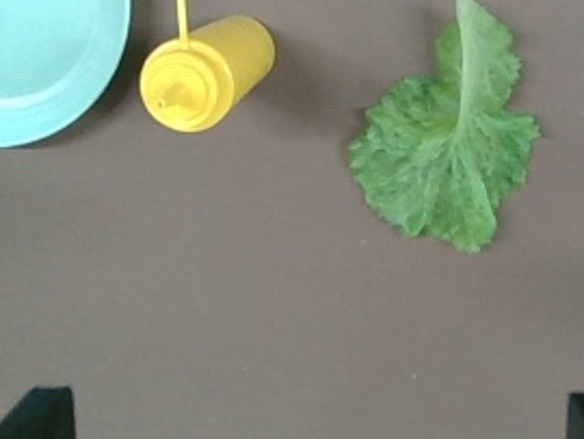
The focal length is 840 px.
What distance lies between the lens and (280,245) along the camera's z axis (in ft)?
1.957

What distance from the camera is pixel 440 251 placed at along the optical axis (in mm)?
581

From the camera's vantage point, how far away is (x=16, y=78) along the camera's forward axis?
0.576 metres

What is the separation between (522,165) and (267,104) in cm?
17.7

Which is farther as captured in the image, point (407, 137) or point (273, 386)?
point (273, 386)

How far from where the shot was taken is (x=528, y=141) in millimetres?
541

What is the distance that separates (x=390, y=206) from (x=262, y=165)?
0.092 meters

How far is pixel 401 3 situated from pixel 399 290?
20.0 centimetres

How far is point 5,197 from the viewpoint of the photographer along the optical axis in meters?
0.615

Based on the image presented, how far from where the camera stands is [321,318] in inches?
24.01

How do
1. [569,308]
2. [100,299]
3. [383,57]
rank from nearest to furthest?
[383,57] → [569,308] → [100,299]

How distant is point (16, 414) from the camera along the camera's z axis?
14.7 centimetres

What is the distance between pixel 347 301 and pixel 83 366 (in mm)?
201

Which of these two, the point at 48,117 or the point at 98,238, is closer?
the point at 48,117

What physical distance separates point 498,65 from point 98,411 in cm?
38.7

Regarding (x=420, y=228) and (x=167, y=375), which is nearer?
(x=420, y=228)

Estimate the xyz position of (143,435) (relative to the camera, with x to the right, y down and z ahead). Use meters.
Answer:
(-0.107, 0.157, 0.660)

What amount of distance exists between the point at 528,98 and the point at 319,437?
11.48 inches

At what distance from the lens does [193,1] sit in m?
0.550

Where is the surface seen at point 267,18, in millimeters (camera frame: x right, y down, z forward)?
(-16, -133, 547)

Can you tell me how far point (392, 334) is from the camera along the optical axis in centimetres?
60.6

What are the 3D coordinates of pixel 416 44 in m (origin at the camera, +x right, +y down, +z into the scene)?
(0.082, -0.115, 0.538)

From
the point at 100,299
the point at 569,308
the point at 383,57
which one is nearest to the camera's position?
the point at 383,57
